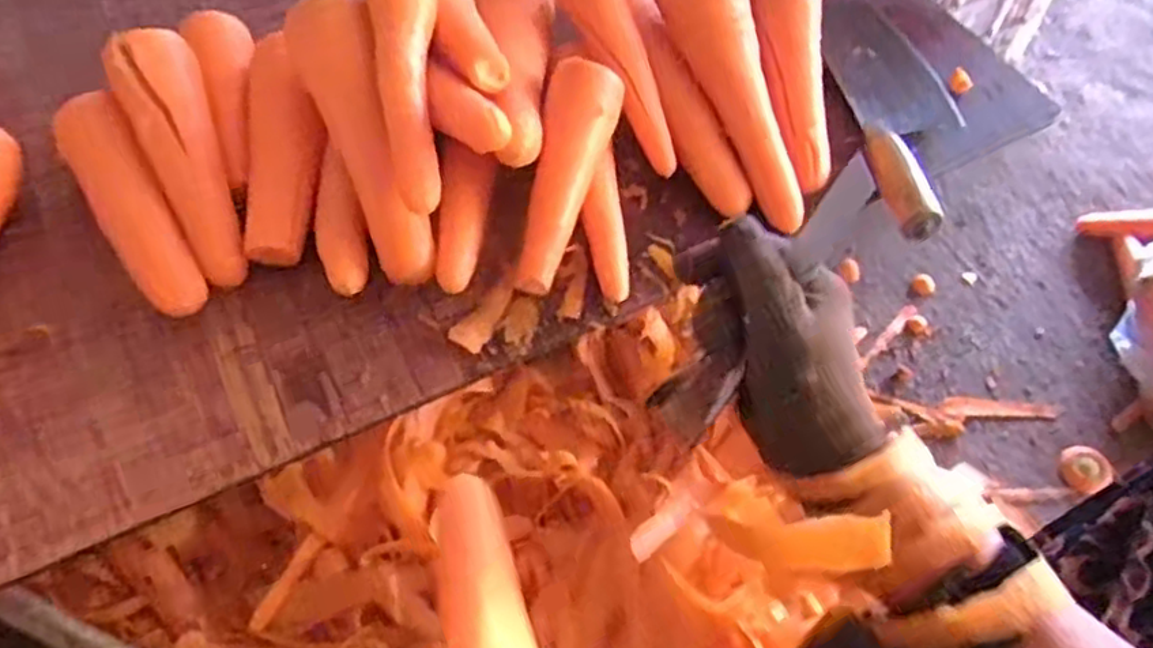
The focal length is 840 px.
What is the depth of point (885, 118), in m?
0.629
